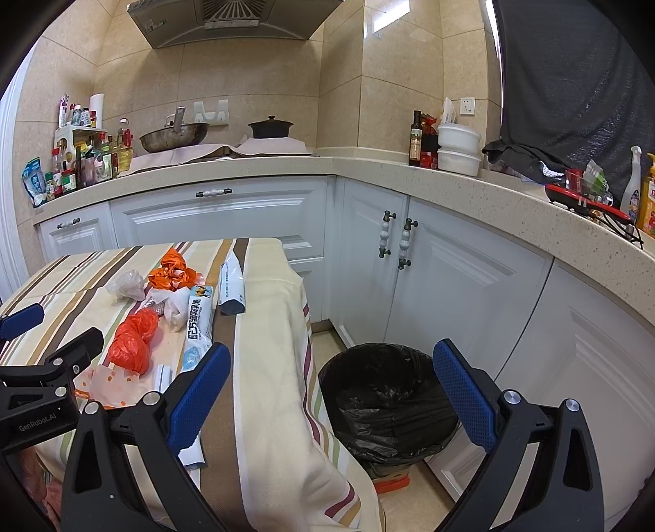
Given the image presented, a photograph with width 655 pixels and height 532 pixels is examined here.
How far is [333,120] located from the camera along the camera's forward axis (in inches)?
39.59

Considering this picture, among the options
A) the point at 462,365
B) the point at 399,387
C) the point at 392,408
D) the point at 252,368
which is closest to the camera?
the point at 462,365

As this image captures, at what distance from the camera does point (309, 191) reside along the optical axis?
0.81 metres

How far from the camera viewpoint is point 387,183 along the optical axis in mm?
532

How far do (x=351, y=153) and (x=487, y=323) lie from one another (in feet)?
2.57

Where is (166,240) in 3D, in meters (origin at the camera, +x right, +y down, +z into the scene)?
(-0.538, -0.114, 0.691)

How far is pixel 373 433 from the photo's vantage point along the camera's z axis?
40.0cm

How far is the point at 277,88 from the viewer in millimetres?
1027

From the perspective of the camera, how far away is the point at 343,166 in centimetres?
72.1

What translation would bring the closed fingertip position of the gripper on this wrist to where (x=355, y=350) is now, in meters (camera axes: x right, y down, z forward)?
(0.047, 0.112, 0.356)

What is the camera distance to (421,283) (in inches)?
20.28

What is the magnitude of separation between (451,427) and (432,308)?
0.811 feet

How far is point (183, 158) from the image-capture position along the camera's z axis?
65.9 cm

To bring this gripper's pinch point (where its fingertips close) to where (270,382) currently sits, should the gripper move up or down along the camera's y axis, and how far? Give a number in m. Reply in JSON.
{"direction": "down", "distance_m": 0.058}

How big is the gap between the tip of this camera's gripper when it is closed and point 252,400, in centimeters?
11.0

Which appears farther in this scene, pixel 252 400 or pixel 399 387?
pixel 399 387

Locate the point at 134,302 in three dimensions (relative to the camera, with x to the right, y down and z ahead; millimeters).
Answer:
(-292, 40, 288)

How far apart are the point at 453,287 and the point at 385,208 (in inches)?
10.36

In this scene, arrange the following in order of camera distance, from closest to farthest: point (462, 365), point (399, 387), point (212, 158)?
1. point (462, 365)
2. point (399, 387)
3. point (212, 158)

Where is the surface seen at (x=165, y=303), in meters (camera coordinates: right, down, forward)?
(-0.194, 0.033, 0.248)

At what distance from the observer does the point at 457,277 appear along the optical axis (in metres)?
0.41

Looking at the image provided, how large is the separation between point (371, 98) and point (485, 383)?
102.0 cm

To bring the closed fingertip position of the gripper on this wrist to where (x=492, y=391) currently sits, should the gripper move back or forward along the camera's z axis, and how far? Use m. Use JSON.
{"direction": "back", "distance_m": 0.061}

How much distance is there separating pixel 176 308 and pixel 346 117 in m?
0.98

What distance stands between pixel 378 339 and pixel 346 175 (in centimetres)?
50.1

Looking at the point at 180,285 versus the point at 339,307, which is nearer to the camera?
the point at 180,285

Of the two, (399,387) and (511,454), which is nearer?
(511,454)
